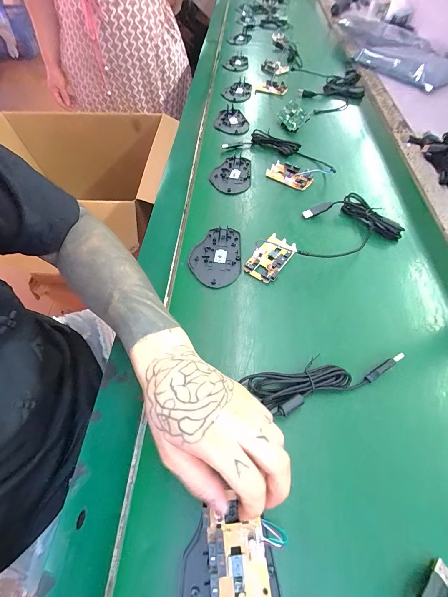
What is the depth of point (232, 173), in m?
0.501
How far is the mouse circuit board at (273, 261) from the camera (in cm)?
38.8
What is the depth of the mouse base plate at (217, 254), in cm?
39.4
